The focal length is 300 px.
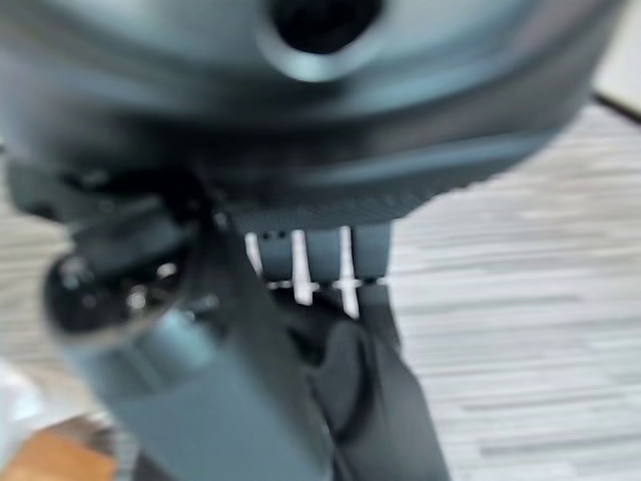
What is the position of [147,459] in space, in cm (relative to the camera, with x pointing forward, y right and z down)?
(8.0, -4.6, 5.6)

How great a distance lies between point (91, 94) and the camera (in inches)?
1.72

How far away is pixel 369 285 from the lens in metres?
0.138

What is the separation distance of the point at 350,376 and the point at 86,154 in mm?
89

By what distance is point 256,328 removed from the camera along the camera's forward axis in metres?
0.062

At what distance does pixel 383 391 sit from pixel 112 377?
3.15 inches

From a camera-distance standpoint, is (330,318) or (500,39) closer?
(500,39)

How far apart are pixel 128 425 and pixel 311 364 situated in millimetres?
55

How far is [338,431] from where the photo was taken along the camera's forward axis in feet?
0.301

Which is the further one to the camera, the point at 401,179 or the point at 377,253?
the point at 377,253

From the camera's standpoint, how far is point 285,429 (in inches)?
2.62

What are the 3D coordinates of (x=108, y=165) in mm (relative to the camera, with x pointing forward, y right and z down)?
(52, -36, -14)

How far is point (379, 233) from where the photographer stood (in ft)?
0.406

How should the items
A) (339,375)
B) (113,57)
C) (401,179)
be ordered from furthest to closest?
(339,375), (401,179), (113,57)

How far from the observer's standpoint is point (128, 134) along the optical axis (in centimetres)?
4.8

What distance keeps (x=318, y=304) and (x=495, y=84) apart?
9.4 cm

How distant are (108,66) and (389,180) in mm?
50

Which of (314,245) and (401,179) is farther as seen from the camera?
(314,245)

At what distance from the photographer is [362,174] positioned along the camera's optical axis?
6.0 cm

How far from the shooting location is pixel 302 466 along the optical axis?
7.4cm

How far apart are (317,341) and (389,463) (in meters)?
0.043

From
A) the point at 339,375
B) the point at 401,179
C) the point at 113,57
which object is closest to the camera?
the point at 113,57

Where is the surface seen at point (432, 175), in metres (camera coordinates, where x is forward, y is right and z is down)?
(0.064, 0.024, -0.016)
